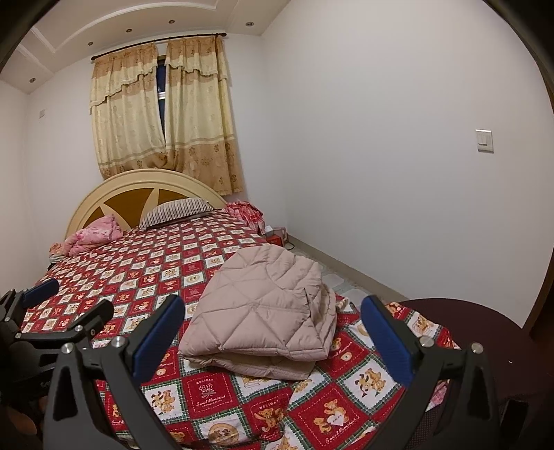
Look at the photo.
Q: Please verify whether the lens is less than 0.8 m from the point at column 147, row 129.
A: Nope
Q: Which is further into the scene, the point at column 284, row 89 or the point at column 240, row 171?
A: Probably the point at column 240, row 171.
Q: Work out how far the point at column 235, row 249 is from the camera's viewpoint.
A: It's 0.96 m away.
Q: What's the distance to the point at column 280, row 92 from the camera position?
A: Around 1.71 m.
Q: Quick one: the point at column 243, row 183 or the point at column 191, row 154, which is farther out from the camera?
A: The point at column 243, row 183 is the more distant one.
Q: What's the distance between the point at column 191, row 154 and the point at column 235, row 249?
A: ~1.37 m
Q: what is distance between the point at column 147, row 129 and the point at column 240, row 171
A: Looks like 1.05 m.
